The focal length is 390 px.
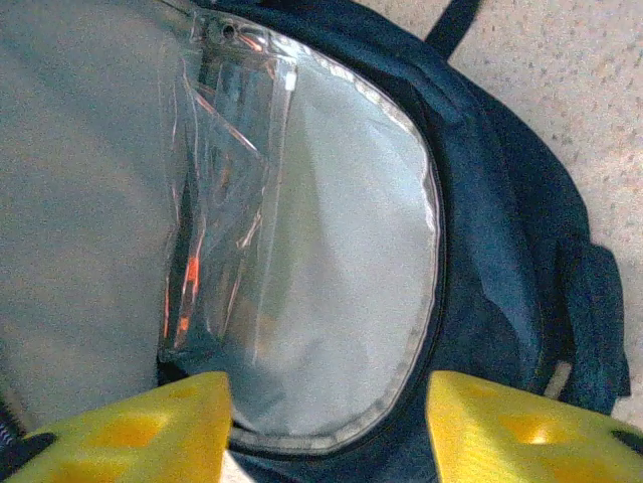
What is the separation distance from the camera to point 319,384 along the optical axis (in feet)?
0.81

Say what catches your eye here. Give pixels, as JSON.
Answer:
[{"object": "clear plastic sleeve", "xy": [225, 191]}]

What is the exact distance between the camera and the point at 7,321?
0.661 ft

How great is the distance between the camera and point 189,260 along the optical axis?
0.28 metres

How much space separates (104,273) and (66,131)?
0.282 ft

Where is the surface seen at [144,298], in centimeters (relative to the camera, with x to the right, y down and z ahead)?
(-11.8, 3.5, 25.8)

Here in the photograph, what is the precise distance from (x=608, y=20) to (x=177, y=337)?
0.32 meters

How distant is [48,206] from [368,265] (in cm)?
18.5

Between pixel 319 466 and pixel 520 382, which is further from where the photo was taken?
pixel 319 466

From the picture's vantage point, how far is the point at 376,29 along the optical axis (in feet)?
0.74

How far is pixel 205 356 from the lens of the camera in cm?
27.5

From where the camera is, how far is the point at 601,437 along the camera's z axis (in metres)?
0.06

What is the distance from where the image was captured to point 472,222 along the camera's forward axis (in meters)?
0.20

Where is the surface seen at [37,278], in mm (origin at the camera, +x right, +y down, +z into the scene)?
(-155, 18, 211)

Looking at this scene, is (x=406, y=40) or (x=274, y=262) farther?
(x=274, y=262)

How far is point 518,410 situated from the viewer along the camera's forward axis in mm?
71

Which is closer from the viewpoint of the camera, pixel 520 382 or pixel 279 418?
pixel 520 382

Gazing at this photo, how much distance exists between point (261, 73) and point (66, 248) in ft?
0.53
